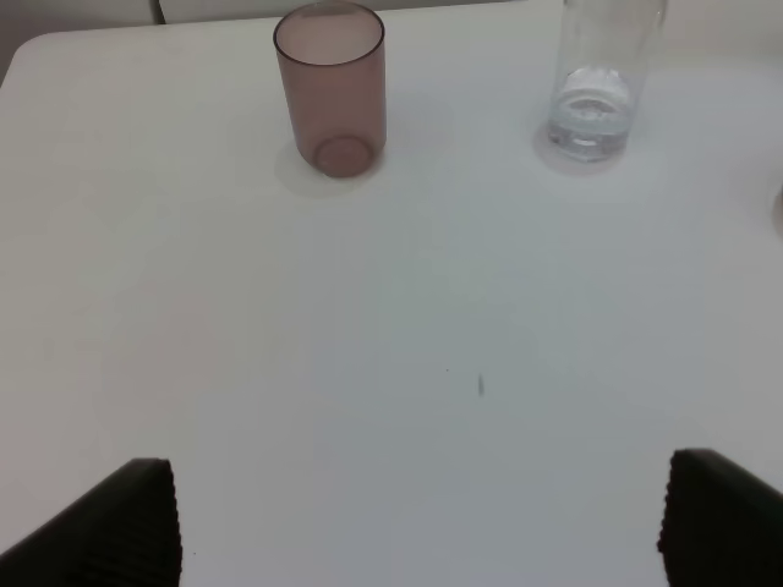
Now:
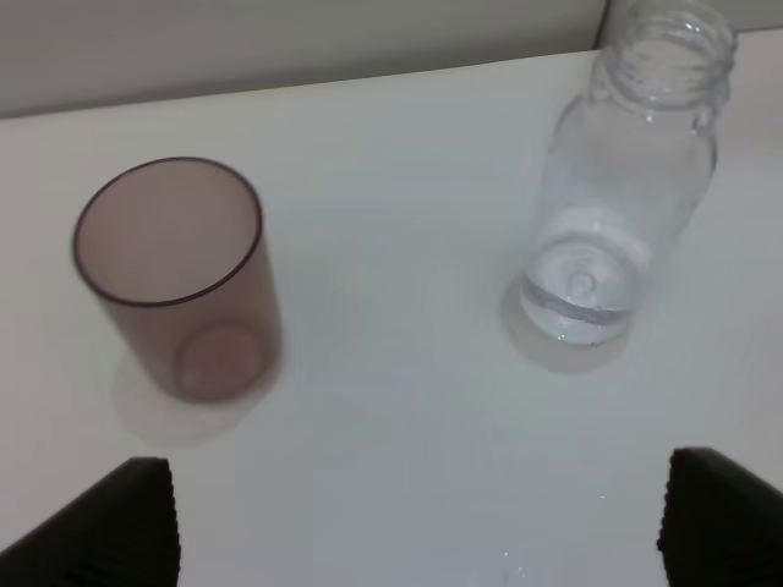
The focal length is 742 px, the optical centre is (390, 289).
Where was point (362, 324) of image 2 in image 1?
[439, 143]
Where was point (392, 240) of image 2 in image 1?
[463, 100]
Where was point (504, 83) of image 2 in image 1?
[553, 15]
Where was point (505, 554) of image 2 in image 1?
[521, 258]
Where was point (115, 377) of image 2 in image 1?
[277, 159]
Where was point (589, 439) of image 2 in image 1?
[583, 208]
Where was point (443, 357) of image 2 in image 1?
[492, 163]
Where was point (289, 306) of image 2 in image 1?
[391, 131]
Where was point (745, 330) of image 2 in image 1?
[700, 160]
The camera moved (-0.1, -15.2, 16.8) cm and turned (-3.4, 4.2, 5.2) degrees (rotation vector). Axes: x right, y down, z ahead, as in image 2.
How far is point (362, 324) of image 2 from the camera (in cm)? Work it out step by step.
Match in image 1: (439, 143)
Lens distortion: small
Corrected for the turn = (439, 143) rotated by (3.4, -4.2, -5.2) degrees = (369, 96)
Disparity in y = 96 - 324 = -228 px
Pixels from centre = 96 - 289 = -193 px
Depth = (focal length * move down - pixels from centre * move ahead) / disparity = (742 * (-15.2) - (-193) * 16.8) / (-228) = (-11278.4 - (-3242.4)) / (-228) = -8036 / (-228) = 35.2 cm
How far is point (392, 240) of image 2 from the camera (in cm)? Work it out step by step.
Match in image 1: (463, 100)
Lens distortion: small
Corrected for the turn = (463, 100) rotated by (3.4, -4.2, -5.2) degrees = (390, 50)
Disparity in y = 50 - 240 = -190 px
Pixels from centre = 50 - 289 = -239 px
Depth = (focal length * move down - pixels from centre * move ahead) / disparity = (742 * (-15.2) - (-239) * 16.8) / (-190) = (-11278.4 - (-4015.2)) / (-190) = -7263.2 / (-190) = 38.2 cm
